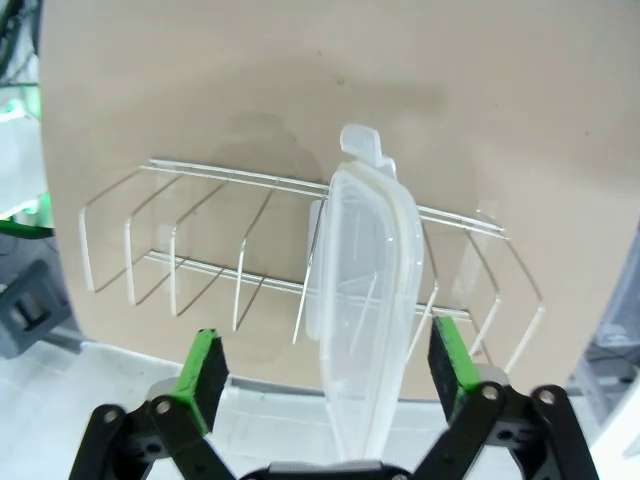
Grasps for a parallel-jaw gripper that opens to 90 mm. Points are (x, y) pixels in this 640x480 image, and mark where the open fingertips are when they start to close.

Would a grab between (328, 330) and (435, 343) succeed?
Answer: Yes

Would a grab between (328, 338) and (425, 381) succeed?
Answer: Yes

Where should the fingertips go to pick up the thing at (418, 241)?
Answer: [[314, 411], [438, 369]]

